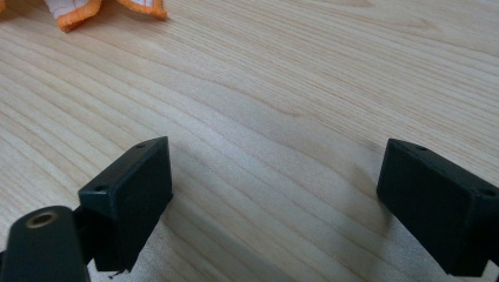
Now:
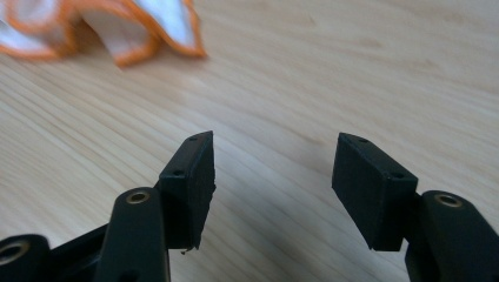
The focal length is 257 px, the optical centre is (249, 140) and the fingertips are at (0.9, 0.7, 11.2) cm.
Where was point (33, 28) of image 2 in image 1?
out of view
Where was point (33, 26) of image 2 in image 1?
out of view
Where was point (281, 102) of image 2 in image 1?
[252, 69]
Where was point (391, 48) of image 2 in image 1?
[382, 7]
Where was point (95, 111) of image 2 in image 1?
[32, 81]
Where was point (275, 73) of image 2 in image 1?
[246, 36]
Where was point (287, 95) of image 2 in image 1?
[259, 61]
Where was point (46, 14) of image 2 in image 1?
out of view
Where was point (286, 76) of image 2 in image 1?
[259, 40]
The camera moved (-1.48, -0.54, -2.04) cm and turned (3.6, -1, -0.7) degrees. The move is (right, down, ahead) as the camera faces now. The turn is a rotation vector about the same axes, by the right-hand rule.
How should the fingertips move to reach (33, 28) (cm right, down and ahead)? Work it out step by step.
In image 1: out of view, so can't triangulate
Estimated depth ≈ 15.4 cm
Right of the camera ≈ -13.1 cm
Down from the camera ≈ -6.8 cm
From the fingertips = (right, down, depth) - fingertips = (-13.1, -6.8, 15.4) - (0.9, 0.7, 11.2) = (-14.0, -7.5, 4.2) cm
If I closed now, would that point be between the fingertips? no
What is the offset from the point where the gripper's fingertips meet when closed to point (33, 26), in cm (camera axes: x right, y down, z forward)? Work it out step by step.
In image 1: out of view, so can't triangulate
Estimated depth ≈ 15.4 cm
Right of the camera ≈ -13.1 cm
Down from the camera ≈ -6.9 cm
From the fingertips = (right, down, depth) - fingertips = (-13.1, -6.9, 15.4) - (0.9, 0.7, 11.2) = (-14.0, -7.6, 4.2) cm
If I closed now, would that point be between the fingertips? no
